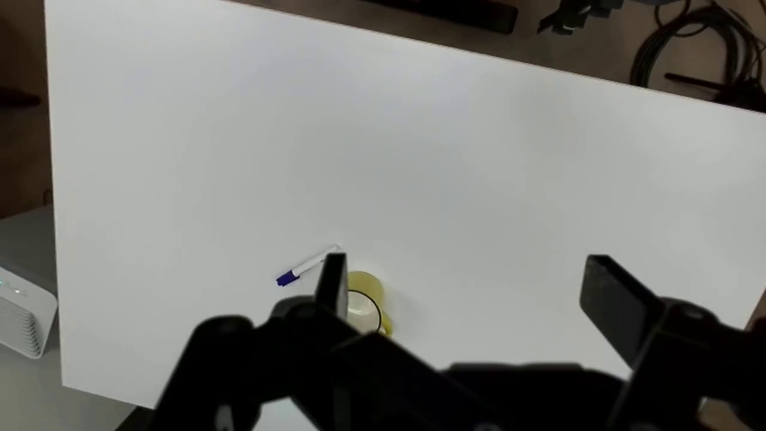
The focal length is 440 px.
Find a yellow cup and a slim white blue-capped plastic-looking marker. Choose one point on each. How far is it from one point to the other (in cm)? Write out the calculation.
Yellow cup: at (368, 318), depth ≈ 75.6 cm
Slim white blue-capped plastic-looking marker: at (291, 276), depth ≈ 78.4 cm
Offset in the image plane ≈ 15.5 cm
Depth offset = 78.4 - 75.6 = 2.8 cm
Total distance = √(offset in the image plane² + depth offset²) = √(15.5² + 2.8²) = 15.8 cm
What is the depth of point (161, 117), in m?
0.723
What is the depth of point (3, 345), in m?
1.131
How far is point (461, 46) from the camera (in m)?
1.447
